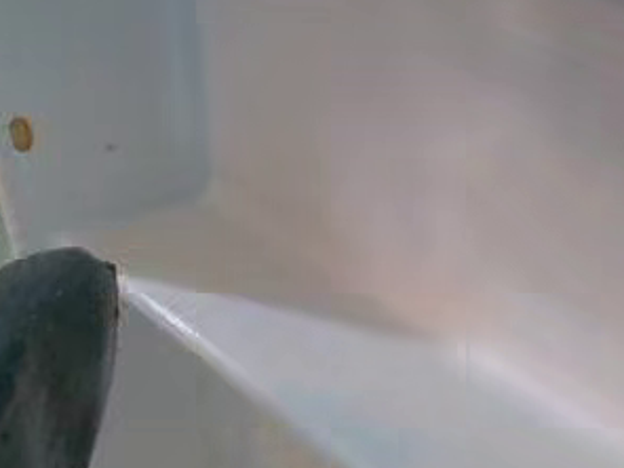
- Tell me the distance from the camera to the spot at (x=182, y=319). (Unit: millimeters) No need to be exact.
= 332
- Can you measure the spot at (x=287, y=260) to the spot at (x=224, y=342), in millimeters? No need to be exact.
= 50
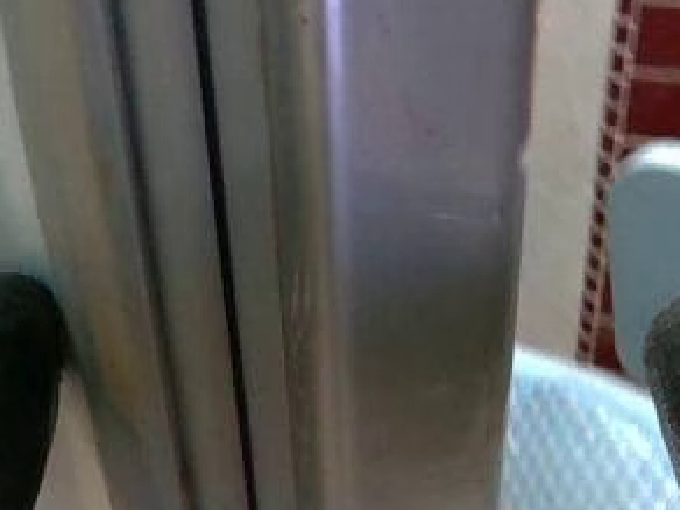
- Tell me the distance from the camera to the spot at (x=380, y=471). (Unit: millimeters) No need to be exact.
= 92
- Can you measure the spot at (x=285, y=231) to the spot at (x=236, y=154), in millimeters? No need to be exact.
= 8
